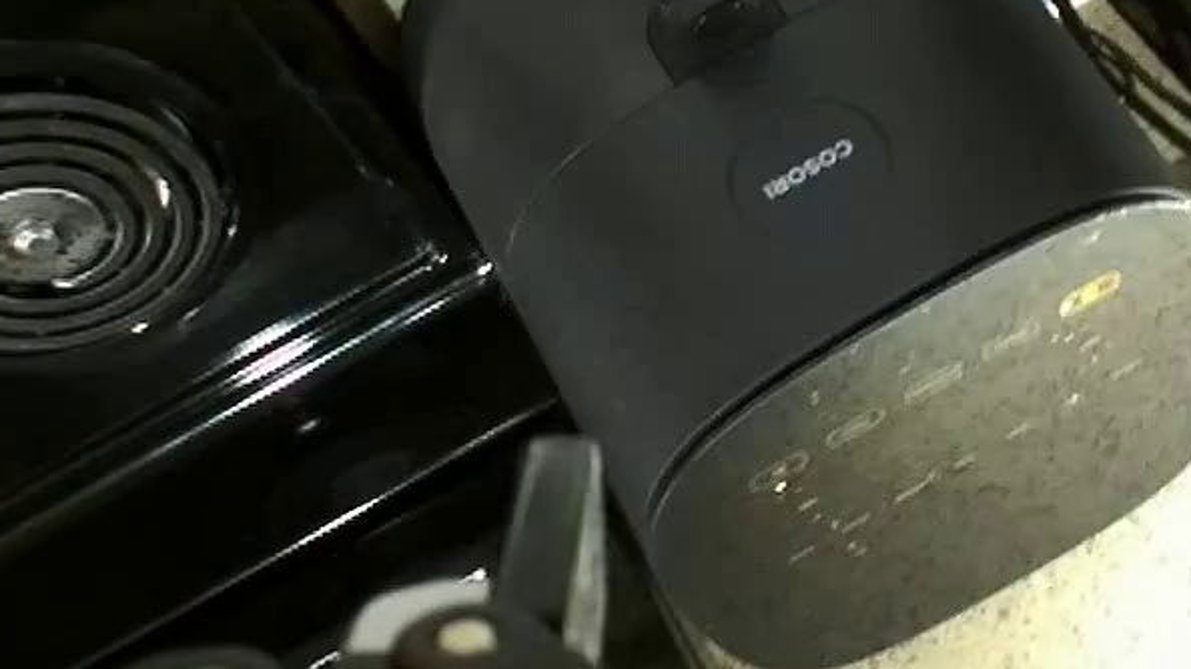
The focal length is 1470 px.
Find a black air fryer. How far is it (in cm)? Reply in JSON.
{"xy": [869, 271], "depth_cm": 47.1}
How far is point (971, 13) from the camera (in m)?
0.536
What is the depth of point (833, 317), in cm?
46.8
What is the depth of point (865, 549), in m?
0.575
